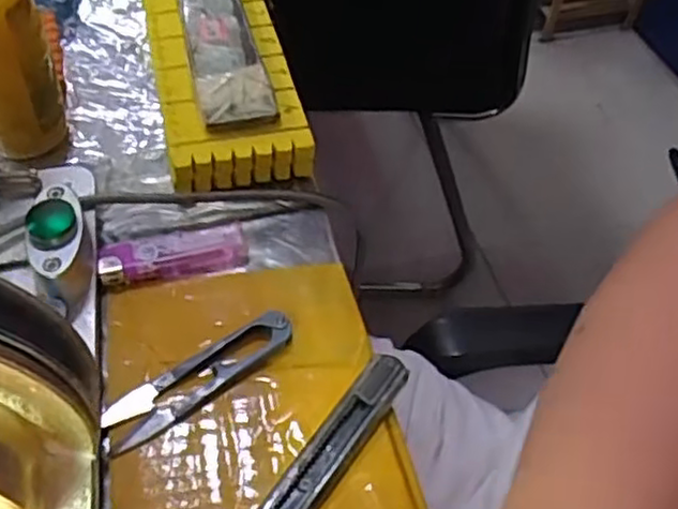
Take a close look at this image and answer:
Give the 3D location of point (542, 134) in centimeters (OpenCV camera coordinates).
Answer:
(41.2, -24.7, 157.7)

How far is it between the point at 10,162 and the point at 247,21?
0.586 ft

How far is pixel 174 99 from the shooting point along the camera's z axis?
1.430 feet

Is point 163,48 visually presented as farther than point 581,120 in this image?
No

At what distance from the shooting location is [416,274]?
1335 mm

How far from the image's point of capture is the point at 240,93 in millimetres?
426

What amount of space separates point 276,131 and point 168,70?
9.1 centimetres

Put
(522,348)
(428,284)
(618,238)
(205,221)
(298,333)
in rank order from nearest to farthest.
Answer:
(298,333)
(205,221)
(522,348)
(428,284)
(618,238)

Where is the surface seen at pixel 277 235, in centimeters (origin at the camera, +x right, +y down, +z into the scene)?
(-3.4, -1.1, 40.4)

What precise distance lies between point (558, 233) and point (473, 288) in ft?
1.02

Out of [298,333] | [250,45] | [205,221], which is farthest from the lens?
[250,45]

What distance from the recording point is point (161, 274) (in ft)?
1.23

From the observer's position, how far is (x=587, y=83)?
1619mm

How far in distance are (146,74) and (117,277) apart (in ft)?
0.59

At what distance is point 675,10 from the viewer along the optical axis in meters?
1.80

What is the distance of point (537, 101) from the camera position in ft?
5.21

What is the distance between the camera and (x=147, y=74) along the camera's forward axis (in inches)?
19.12

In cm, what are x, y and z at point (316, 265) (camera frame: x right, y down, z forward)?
(-1.2, 0.6, 39.0)

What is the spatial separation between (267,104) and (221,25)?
3.37 inches

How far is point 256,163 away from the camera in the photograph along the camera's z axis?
41.7cm

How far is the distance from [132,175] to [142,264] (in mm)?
81

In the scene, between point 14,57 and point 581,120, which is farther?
point 581,120

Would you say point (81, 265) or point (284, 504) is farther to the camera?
point (81, 265)
